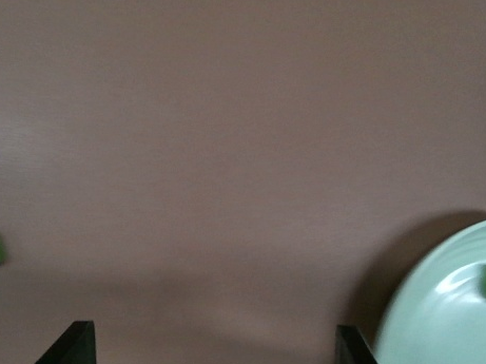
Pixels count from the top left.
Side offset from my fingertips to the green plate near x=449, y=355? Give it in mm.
I'd say 142 millimetres right.

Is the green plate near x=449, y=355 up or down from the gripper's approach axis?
Go down.

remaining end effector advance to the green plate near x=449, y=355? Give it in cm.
About 8.8 centimetres along the axis.

